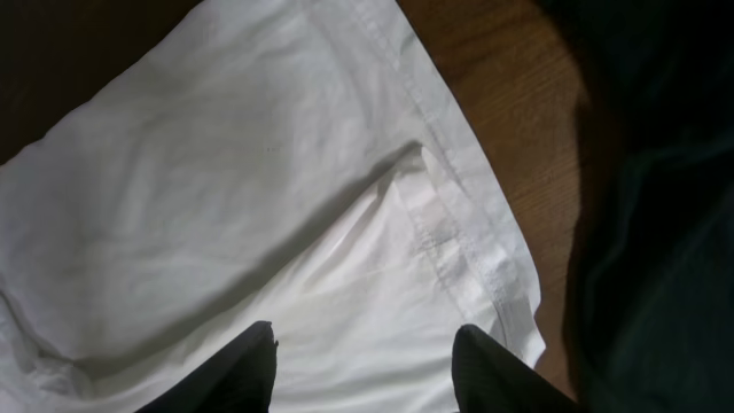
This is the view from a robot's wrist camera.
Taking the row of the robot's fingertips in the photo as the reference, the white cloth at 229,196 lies above it.
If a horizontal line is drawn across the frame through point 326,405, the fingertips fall above it.
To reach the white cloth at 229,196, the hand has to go left.
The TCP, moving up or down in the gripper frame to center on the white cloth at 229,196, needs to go 2.4 cm down.
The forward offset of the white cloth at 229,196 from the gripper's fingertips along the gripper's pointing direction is 15.0 cm.
